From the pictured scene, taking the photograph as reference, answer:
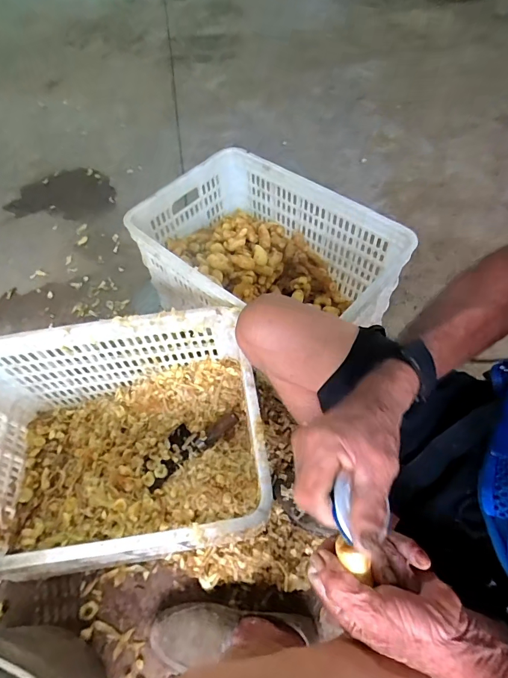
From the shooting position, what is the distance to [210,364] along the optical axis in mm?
792

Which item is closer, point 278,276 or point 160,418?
point 160,418

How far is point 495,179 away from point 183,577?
1503 millimetres

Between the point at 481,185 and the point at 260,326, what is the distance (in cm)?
118.9

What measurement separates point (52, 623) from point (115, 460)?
284 mm

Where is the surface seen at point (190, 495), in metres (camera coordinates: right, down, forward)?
(-0.117, 0.289, 0.709)

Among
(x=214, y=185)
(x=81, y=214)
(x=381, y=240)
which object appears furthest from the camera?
(x=81, y=214)

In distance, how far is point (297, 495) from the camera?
0.931ft

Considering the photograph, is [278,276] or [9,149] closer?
[278,276]

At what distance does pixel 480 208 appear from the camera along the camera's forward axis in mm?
1257

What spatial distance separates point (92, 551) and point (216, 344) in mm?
393

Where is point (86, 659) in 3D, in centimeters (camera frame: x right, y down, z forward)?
(-27.2, 52.1, 62.4)

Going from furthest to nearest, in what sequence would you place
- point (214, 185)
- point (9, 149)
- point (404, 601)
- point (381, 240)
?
point (9, 149) > point (214, 185) > point (381, 240) > point (404, 601)

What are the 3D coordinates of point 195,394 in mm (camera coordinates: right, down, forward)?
(-119, 114, 786)

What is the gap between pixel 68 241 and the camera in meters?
1.228

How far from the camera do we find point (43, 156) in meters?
1.613

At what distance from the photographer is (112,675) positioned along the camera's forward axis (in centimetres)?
63.4

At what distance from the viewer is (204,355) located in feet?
2.573

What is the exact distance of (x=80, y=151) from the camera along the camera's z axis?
5.266 ft

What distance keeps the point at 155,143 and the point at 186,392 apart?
1.251 meters

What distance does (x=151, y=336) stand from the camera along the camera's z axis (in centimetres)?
70.7

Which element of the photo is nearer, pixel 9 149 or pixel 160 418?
pixel 160 418

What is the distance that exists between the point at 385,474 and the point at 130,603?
0.635 meters
